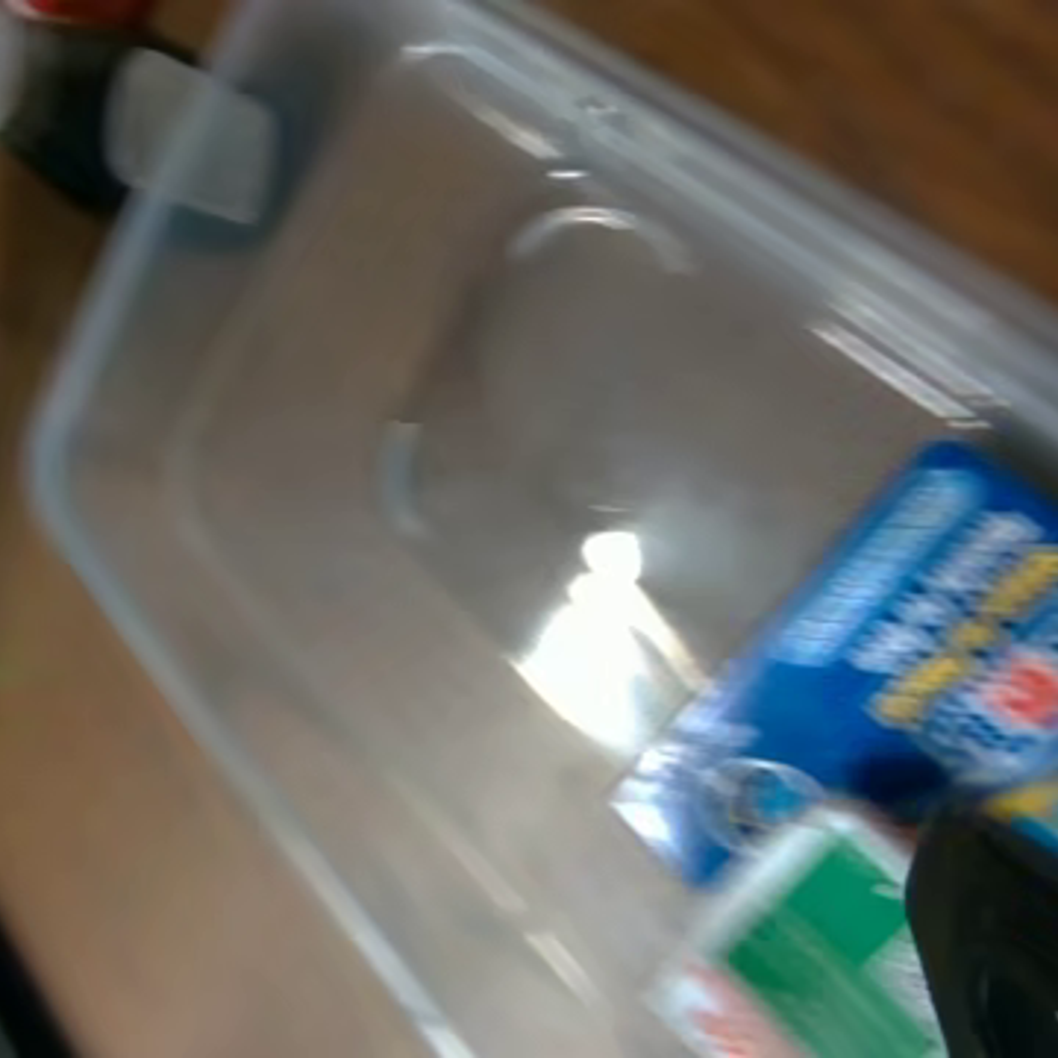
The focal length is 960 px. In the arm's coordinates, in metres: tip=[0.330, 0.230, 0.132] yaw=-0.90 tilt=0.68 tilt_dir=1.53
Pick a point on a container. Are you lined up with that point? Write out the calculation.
Container: at (483, 415)
Going straight down, the gripper lands at: (730, 700)
Error right in the picture ≈ -0.075 m
Error up in the picture ≈ 0.063 m
Picture right, in the arm's axes = (cos(yaw), sin(yaw)) = (cos(-0.90), sin(-0.90)) = (0.622, -0.783)
Picture up, in the arm's axes = (-sin(yaw), cos(yaw)) = (0.783, 0.622)
Move = error right × picture right + error up × picture up = -0.075 × (0.622, -0.783) + 0.063 × (0.783, 0.622) = (0.003, 0.098) m
Goal = tip + move = (0.330, 0.230) + (0.003, 0.098) = (0.333, 0.328) m
Distance to move = √(0.003² + 0.098²) = 0.098 m
Lined up (within 0.02 m)? 0.098 ≥ 0.02, so no
